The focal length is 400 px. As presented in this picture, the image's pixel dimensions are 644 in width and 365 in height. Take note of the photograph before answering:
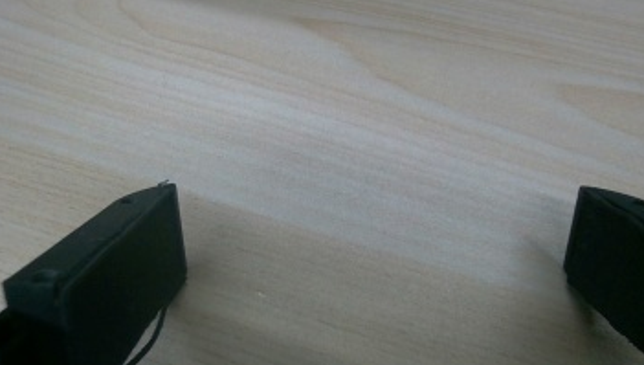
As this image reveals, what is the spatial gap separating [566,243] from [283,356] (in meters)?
0.08

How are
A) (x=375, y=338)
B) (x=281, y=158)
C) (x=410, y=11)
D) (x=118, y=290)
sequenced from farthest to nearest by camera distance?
(x=410, y=11)
(x=281, y=158)
(x=375, y=338)
(x=118, y=290)

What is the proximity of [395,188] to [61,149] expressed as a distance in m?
0.10

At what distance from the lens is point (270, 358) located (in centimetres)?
9.1

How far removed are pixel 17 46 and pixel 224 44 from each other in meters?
0.07

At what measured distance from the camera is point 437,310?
9.4 cm

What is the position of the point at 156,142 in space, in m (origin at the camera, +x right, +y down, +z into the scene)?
(-0.048, -0.012, 0.117)

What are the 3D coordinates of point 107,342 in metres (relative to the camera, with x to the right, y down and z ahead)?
(-0.032, 0.024, 0.062)

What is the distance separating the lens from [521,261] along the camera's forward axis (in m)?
0.10

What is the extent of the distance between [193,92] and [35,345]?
3.35 inches

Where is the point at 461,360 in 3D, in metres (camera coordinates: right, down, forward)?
(0.031, 0.040, 0.089)

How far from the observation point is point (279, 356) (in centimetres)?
9.1

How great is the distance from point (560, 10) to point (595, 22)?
0.01 m

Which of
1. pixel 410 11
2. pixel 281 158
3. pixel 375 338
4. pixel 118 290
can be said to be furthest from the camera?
pixel 410 11

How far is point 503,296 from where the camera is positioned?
95 mm

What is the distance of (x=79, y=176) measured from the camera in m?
0.11

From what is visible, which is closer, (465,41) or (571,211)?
(571,211)

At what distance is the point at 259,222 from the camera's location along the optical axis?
0.10m

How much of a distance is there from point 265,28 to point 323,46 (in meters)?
0.02

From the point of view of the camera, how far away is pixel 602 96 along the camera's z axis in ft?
0.39

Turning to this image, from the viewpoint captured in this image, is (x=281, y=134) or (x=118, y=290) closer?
(x=118, y=290)

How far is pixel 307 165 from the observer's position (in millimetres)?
112
